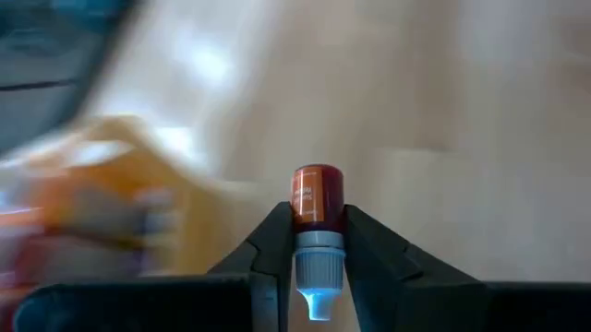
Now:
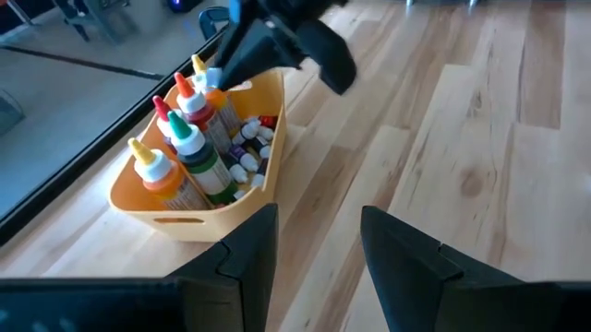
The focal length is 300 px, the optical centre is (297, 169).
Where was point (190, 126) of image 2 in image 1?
out of view
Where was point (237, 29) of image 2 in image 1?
moved
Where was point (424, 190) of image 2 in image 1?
hidden
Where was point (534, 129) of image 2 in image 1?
out of view
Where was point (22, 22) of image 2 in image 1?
out of view
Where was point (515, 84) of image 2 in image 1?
out of view
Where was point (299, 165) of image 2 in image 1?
hidden
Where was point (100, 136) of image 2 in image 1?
out of view
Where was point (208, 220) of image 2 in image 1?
out of view
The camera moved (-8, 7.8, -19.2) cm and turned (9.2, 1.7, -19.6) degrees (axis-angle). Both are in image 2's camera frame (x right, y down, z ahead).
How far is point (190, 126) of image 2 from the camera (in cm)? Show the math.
Same point in image 1: out of view, so can't triangulate
Depth by eye ≈ 27.5 cm
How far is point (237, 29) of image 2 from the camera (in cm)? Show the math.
Same point in image 1: it moved, so can't triangulate
Depth by eye ≈ 27.4 cm
